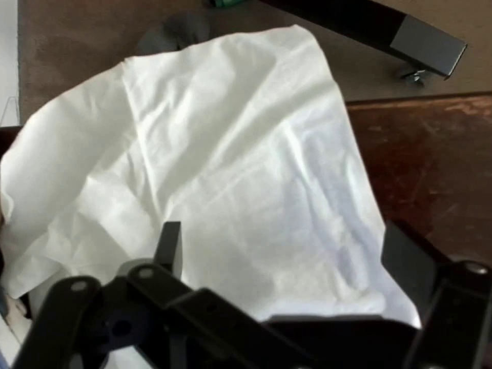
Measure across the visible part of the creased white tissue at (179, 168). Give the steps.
True size ~ 19.2 cm
Edge pixels: (1, 161), (367, 176)
Size in pixels = sqrt((367 - 1)**2 + (176 - 161)**2) = 366 px
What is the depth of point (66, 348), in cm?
8.4
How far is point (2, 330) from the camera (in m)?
0.19
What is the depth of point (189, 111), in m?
0.19
